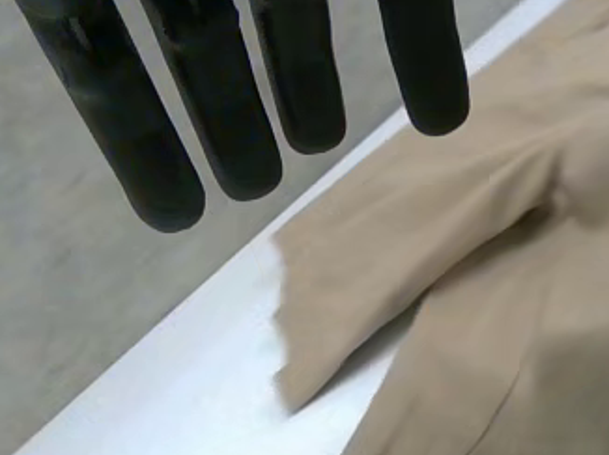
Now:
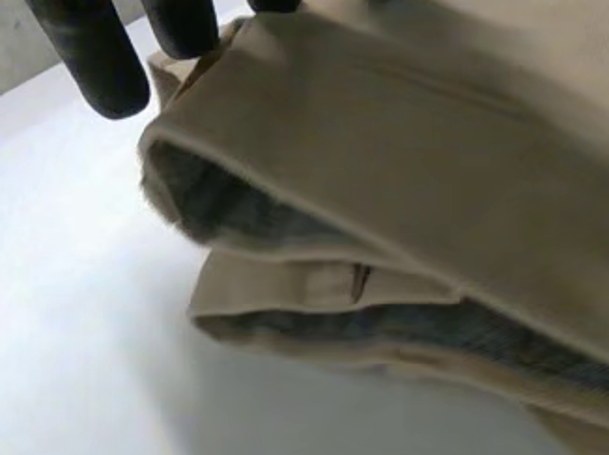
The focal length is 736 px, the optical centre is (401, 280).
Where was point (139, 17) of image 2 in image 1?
[329, 169]
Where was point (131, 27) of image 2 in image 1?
[327, 178]
